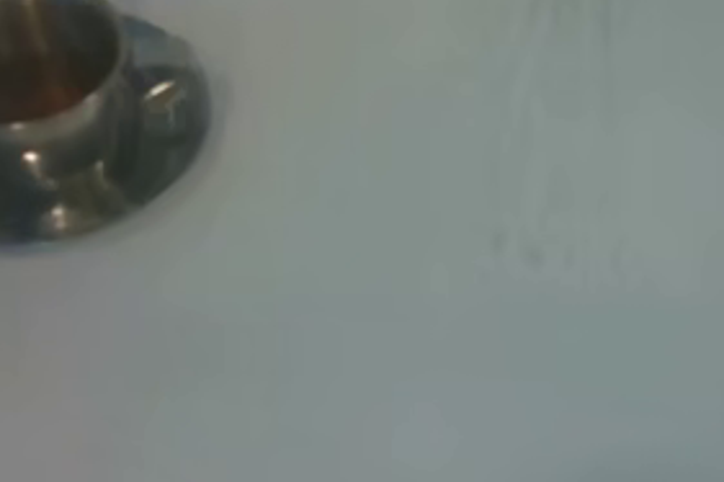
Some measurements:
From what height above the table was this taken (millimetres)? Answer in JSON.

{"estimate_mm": 375}

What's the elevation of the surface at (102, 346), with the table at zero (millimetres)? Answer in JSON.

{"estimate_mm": 0}

